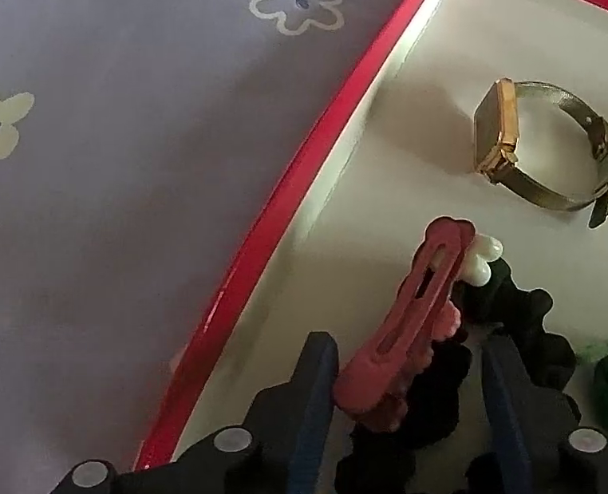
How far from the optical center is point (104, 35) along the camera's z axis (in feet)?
0.633

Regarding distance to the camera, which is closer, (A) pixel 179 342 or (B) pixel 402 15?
(A) pixel 179 342

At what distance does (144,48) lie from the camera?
18.9 cm

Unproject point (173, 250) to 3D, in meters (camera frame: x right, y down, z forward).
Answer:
(-0.041, 0.001, 0.152)

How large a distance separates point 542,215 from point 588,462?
11.2cm

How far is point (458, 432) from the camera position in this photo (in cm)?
12.3

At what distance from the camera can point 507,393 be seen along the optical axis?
8.9cm

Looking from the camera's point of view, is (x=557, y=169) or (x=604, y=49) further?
(x=604, y=49)

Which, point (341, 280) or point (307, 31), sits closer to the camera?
point (341, 280)

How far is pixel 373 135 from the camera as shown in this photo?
0.176 m

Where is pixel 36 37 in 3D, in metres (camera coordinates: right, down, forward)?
(-0.132, -0.094, 0.194)

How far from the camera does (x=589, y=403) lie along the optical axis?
0.408ft

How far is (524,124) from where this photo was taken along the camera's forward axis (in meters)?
0.179

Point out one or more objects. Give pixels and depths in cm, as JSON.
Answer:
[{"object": "lilac bedsheet", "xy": [209, 34], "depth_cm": 19.2}]

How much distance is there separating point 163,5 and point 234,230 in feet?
0.396

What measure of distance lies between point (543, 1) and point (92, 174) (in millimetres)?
230

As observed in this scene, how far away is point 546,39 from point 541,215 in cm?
10.5

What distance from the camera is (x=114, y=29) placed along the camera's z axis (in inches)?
7.66
